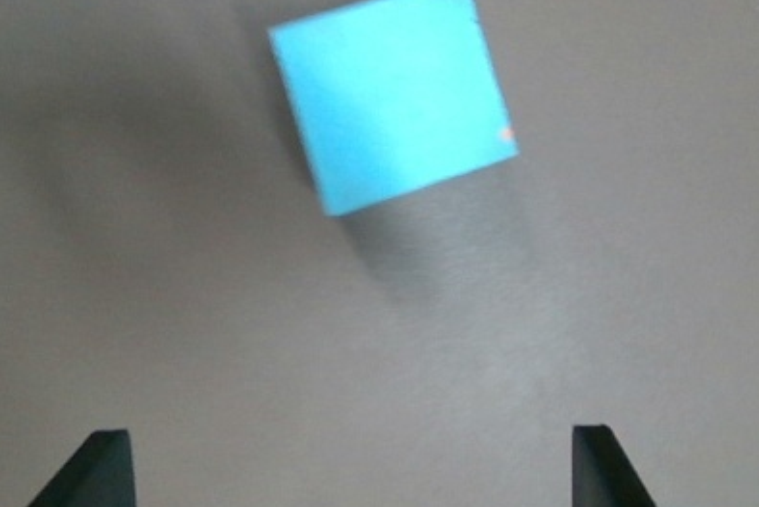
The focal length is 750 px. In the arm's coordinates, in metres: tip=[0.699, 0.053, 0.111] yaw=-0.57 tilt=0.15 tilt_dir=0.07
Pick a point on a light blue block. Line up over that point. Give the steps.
Light blue block: pixel (388, 76)
Where the gripper would land: (333, 316)
Offset right in the picture ≈ 0.015 m
Offset up in the picture ≈ 0.083 m
Picture right, in the arm's axes = (cos(yaw), sin(yaw)) = (cos(-0.57), sin(-0.57)) = (0.842, -0.540)
Picture up, in the arm's axes = (-sin(yaw), cos(yaw)) = (0.540, 0.842)
Move = offset right · picture right + offset up · picture up = 0.015 · (0.842, -0.540) + 0.083 · (0.540, 0.842) = (0.057, 0.062) m
New position = tip + move = (0.699, 0.053) + (0.057, 0.062) = (0.756, 0.115) m
Length of the move = √(0.057² + 0.062²) = 0.084 m
Lined up already (within 0.02 m)? 0.084 ≥ 0.02, so no
